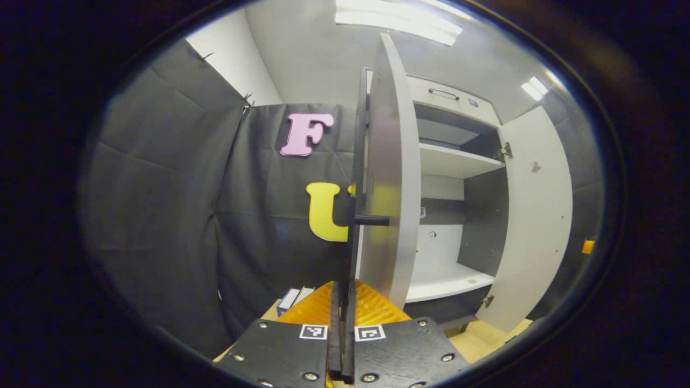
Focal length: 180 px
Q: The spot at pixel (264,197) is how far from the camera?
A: 53.7 cm
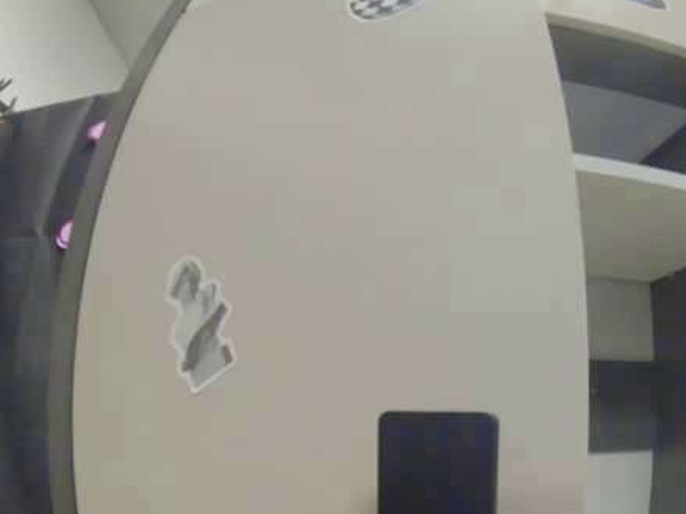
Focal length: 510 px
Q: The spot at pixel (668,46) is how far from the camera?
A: 23.5 cm
